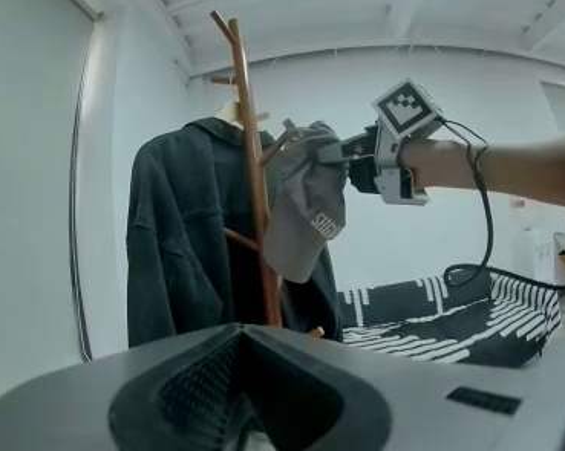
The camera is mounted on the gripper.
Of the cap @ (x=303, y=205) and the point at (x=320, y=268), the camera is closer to the cap @ (x=303, y=205).
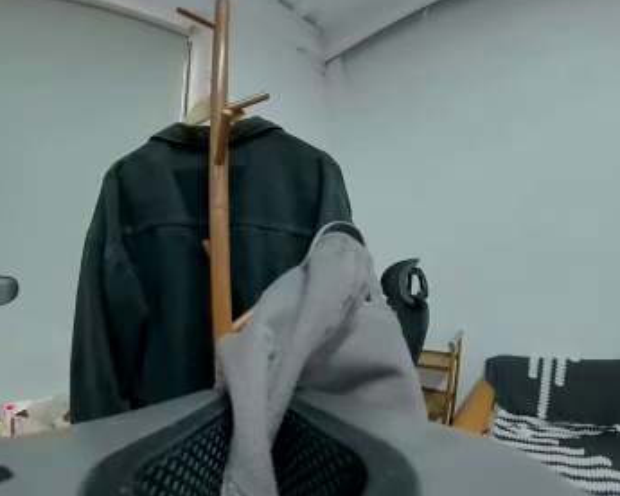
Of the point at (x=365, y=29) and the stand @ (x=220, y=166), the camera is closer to the stand @ (x=220, y=166).
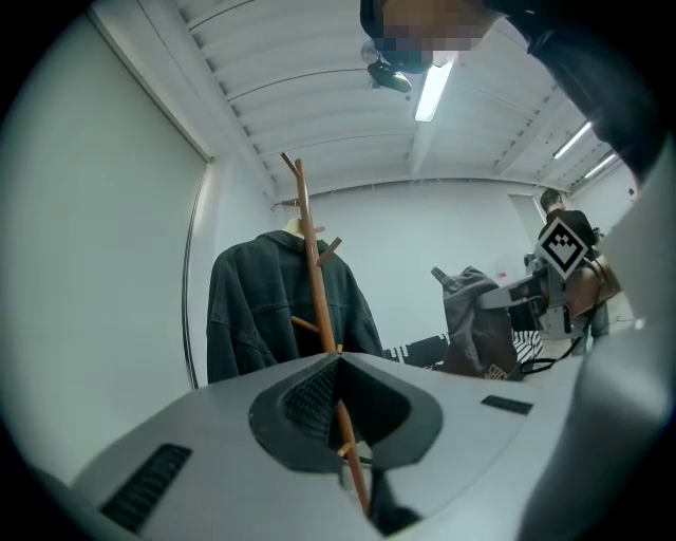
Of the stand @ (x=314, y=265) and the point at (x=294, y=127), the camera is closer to the stand @ (x=314, y=265).
